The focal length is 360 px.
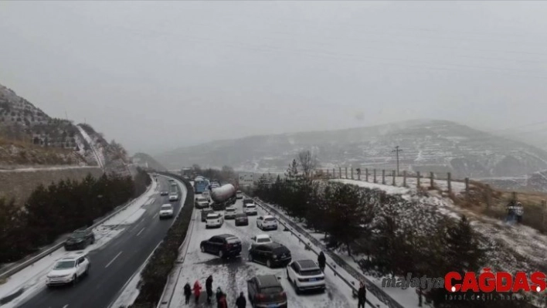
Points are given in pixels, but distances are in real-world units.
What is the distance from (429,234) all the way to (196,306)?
41.2 ft

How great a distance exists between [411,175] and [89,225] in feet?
114

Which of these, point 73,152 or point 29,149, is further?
point 73,152

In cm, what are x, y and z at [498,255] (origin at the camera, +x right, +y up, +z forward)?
(1044, -473, 1681)

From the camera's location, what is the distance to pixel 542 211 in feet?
65.4

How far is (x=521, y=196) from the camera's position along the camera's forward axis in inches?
1016

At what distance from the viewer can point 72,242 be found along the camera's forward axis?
29.5m

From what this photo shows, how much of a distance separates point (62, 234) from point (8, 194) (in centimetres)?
678

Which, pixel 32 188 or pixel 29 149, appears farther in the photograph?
pixel 29 149

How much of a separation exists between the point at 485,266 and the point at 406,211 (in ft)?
30.6

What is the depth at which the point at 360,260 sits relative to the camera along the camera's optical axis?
2141cm

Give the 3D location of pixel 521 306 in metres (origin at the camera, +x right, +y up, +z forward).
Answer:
(7.87, -4.85, 11.49)

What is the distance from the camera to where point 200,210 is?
5175 cm

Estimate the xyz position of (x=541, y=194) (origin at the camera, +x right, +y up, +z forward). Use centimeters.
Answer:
(2084, -319, 2822)

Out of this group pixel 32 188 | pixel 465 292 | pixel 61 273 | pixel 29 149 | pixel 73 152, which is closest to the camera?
pixel 465 292

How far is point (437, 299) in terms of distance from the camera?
13.3 m

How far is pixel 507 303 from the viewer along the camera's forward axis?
38.0 feet

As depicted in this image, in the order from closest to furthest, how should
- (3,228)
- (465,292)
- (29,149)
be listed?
(465,292) → (3,228) → (29,149)

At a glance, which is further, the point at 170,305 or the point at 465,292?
the point at 170,305

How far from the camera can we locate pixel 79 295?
18719mm

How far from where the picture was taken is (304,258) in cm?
2377

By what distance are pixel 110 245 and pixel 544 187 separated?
4846cm

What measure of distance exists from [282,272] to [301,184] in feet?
66.1
